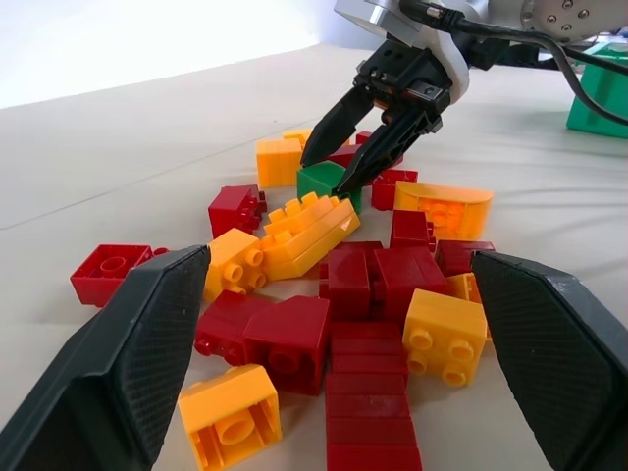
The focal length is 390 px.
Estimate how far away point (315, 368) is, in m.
0.15
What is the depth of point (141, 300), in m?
0.07
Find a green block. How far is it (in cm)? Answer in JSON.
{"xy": [319, 179], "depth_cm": 27.7}
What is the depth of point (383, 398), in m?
0.14
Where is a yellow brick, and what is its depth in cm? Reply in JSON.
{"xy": [230, 412], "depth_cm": 12.2}
